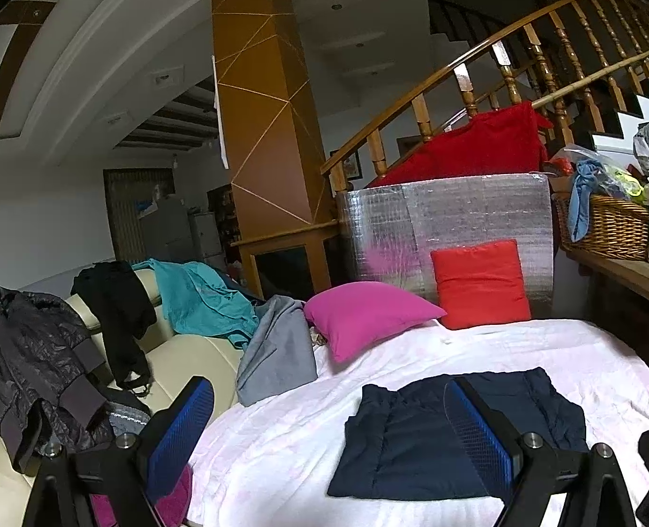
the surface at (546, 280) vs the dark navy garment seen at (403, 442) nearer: the dark navy garment seen at (403, 442)
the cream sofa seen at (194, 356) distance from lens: 77.0 centimetres
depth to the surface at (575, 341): 64.0 centimetres
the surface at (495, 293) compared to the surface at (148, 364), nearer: the surface at (148, 364)
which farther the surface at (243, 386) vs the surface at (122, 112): the surface at (122, 112)
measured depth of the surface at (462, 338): 87.0 centimetres
